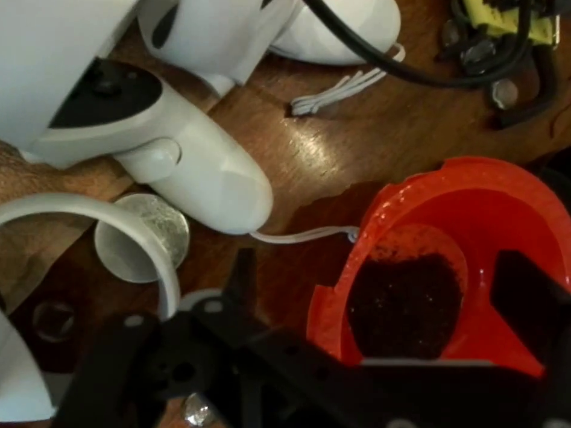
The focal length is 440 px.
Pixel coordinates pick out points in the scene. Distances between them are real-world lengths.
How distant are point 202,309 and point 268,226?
12.6cm

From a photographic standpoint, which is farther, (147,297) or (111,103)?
(147,297)

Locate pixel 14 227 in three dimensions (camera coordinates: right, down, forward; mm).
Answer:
(-117, 6, 193)

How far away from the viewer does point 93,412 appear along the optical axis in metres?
0.08

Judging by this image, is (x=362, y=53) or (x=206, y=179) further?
(x=206, y=179)

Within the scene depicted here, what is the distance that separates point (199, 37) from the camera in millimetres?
159

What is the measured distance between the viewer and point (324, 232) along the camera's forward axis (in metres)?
0.24

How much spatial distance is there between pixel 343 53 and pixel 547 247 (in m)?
0.14

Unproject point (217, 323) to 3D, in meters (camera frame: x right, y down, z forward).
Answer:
(-0.016, 0.026, 0.104)

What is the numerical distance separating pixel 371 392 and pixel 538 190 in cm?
17.1

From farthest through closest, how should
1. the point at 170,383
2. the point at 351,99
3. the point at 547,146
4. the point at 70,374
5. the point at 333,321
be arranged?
the point at 547,146, the point at 351,99, the point at 70,374, the point at 333,321, the point at 170,383

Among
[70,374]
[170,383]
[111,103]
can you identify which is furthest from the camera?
[70,374]

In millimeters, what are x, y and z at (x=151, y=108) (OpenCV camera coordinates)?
(-52, -41, 171)

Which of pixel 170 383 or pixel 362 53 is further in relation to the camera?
pixel 362 53

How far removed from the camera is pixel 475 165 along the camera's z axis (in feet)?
0.64

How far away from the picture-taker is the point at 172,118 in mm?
182

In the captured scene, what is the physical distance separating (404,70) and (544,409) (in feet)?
0.48

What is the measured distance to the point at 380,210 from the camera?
189 millimetres

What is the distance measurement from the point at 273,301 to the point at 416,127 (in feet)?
0.42

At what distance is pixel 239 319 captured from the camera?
10.5cm

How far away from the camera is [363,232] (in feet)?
0.62

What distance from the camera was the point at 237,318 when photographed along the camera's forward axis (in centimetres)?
10.5

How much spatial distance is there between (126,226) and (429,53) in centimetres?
19.3
